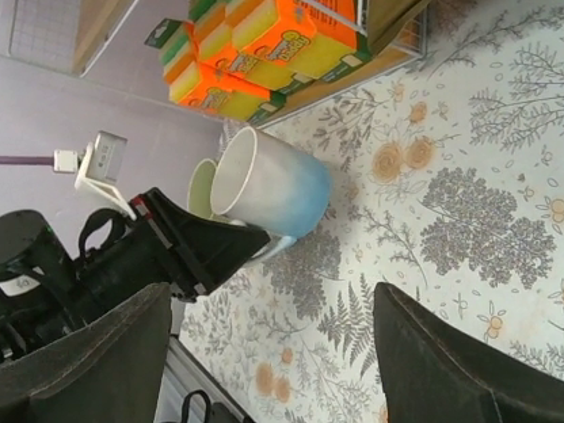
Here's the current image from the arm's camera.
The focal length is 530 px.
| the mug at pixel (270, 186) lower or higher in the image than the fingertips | higher |
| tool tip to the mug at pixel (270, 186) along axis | 9.6 inches |
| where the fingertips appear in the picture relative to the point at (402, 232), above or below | below |
